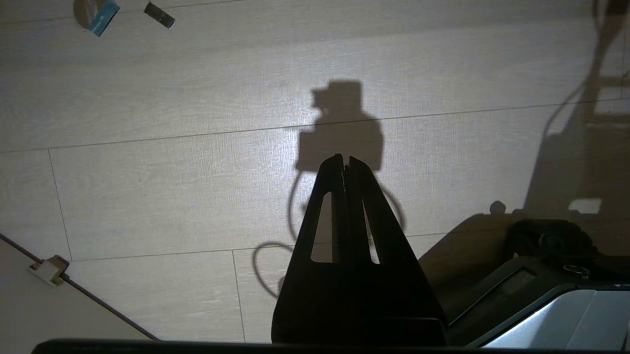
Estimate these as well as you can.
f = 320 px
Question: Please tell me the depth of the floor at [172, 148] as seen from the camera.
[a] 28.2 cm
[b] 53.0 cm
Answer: b

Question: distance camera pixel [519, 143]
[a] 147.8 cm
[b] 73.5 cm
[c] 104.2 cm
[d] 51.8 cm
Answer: d

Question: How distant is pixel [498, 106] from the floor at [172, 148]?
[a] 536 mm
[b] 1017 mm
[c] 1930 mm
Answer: a

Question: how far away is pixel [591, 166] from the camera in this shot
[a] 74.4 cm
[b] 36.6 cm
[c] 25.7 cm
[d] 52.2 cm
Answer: d

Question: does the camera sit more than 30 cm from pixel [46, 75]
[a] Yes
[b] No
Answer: a

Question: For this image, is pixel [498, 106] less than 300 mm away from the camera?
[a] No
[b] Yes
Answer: a

